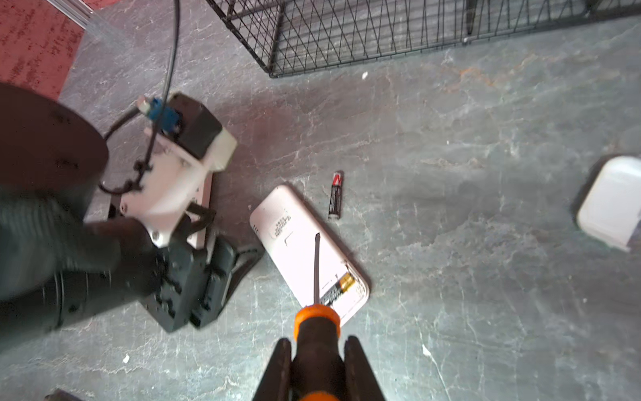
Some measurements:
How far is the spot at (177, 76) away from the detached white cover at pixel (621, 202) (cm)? roughly 51.5 centimeters
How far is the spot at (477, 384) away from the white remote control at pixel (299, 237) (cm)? roughly 16.6 centimeters
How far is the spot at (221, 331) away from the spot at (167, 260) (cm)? roughly 11.8 centimeters
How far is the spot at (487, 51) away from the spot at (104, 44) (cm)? roughly 68.4 centimeters
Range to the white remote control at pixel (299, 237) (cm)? Its depth is about 25.0 centimeters.
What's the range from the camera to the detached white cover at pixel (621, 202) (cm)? Close to 18.3 centimeters.
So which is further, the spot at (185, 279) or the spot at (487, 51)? The spot at (487, 51), it's more distant.
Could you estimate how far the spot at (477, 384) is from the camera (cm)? I'd say 19.0 centimeters.
